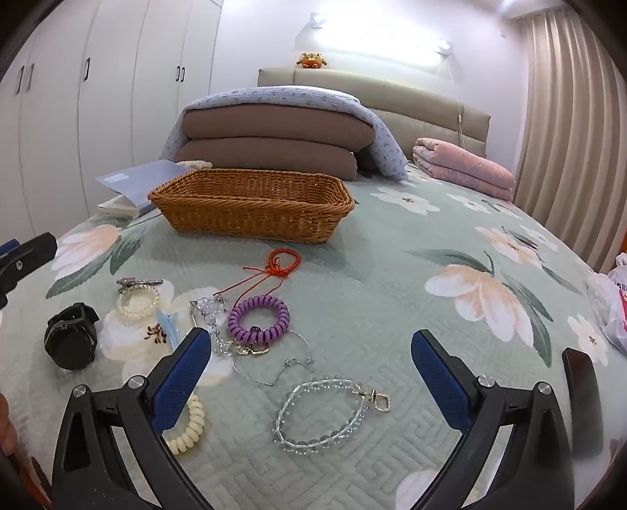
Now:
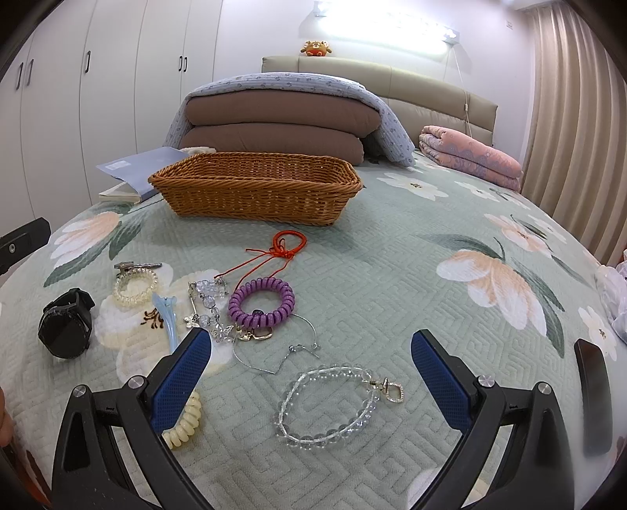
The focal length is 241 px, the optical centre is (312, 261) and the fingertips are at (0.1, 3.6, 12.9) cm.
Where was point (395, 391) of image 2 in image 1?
[383, 401]
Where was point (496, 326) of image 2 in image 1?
[482, 339]
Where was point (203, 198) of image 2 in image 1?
[201, 216]
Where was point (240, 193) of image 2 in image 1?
[237, 212]
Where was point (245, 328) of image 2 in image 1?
[244, 343]
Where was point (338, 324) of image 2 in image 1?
[330, 339]
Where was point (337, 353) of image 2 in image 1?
[329, 366]
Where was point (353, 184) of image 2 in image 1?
[345, 204]
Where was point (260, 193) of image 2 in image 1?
[256, 213]
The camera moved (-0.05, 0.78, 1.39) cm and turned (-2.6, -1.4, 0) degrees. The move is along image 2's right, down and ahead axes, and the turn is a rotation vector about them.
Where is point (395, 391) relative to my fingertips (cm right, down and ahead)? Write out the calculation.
Same point in image 1: (383, 401)
Lens distortion: too large to triangulate
Estimated depth ≈ 13.5 cm
Right of the camera ≈ 5.5 cm
Down from the camera ≈ 8.5 cm
From the fingertips = (right, down, depth) − fingertips = (5.5, 8.5, 13.5) − (0.1, 3.6, 12.9) = (5.4, 4.9, 0.6) cm
Is that point where the fingertips would close? no
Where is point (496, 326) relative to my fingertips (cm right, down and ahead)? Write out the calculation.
Same point in image 1: (482, 339)
Lens distortion: too large to triangulate
Estimated depth ≈ 18.2 cm
Right of the camera ≈ 18.4 cm
Down from the camera ≈ 6.5 cm
From the fingertips = (right, down, depth) − fingertips = (18.4, 6.5, 18.2) − (0.1, 3.6, 12.9) = (18.3, 2.9, 5.3) cm
Is that point where the fingertips would close? no
